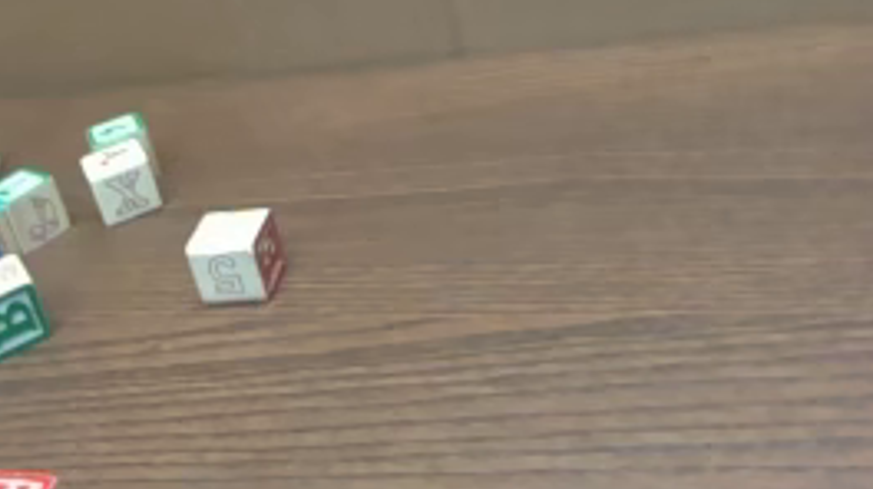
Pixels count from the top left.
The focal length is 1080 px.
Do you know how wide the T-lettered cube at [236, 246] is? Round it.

0.04 meters

